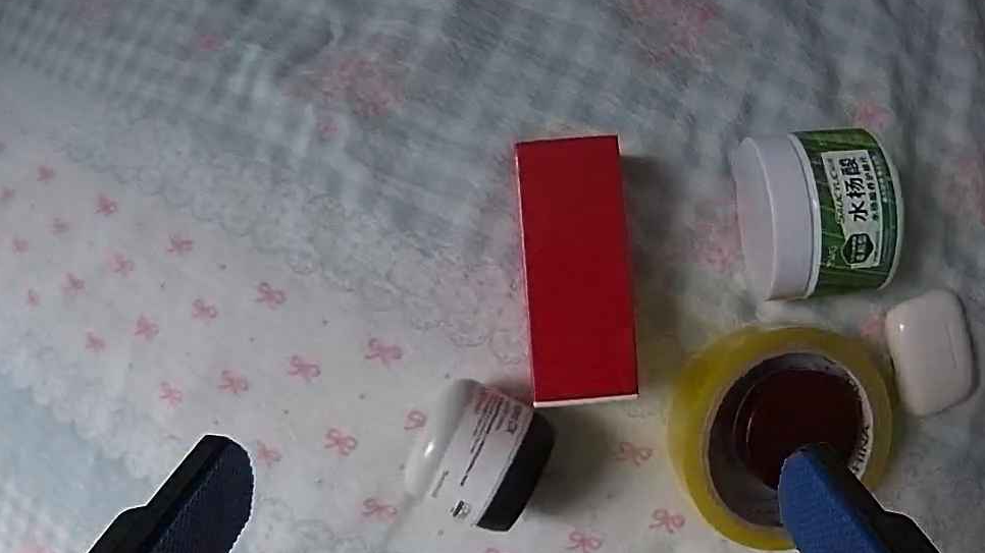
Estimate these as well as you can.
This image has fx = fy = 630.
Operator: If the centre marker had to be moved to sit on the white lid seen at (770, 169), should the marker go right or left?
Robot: Right.
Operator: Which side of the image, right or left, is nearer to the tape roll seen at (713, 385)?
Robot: Right.
